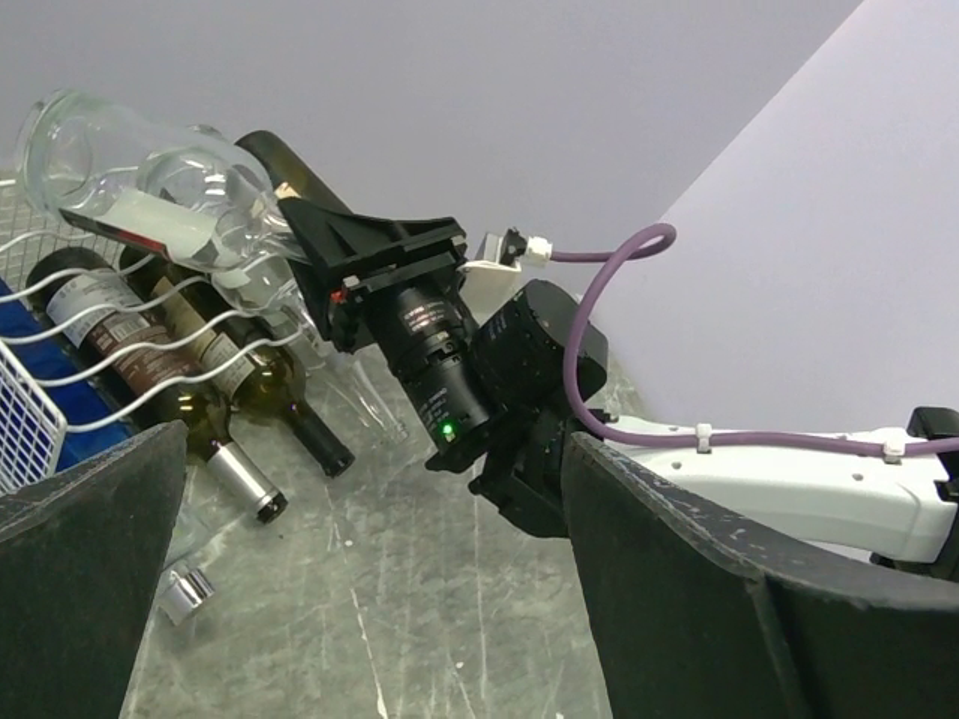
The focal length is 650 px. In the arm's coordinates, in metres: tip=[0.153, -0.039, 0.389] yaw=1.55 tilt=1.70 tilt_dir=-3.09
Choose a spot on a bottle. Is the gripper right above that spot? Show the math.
Bottle: pixel (104, 330)
Going straight down, the gripper lands: below the image
Error right in the image ≈ -0.100 m
Error up in the image ≈ 0.304 m
Image right, in the arm's axes = (cos(yaw), sin(yaw)) = (cos(1.55), sin(1.55)) = (0.021, 1.000)
Image up, in the arm's axes = (-sin(yaw), cos(yaw)) = (-1.000, 0.021)
Move = error right × image right + error up × image up = -0.100 × (0.021, 1.000) + 0.304 × (-1.000, 0.021) = (-0.306, -0.094) m
New position = tip + move = (0.153, -0.039) + (-0.306, -0.094) = (-0.153, -0.133) m
Distance to move = √((-0.306)² + (-0.094)²) = 0.320 m
Lined up (within 0.02 m)? 0.320 ≥ 0.02, so no
